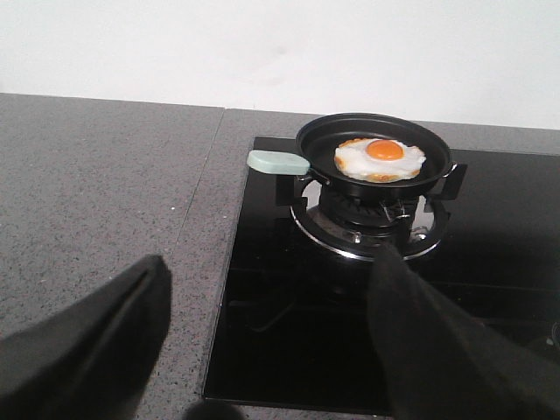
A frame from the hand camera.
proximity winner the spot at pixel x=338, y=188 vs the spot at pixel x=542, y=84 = the spot at pixel x=338, y=188
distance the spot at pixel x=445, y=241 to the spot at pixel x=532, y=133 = 363 mm
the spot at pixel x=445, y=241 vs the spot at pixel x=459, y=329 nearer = the spot at pixel x=459, y=329
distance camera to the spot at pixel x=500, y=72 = 677 mm
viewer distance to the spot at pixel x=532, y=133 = 707 mm
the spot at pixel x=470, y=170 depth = 597 mm
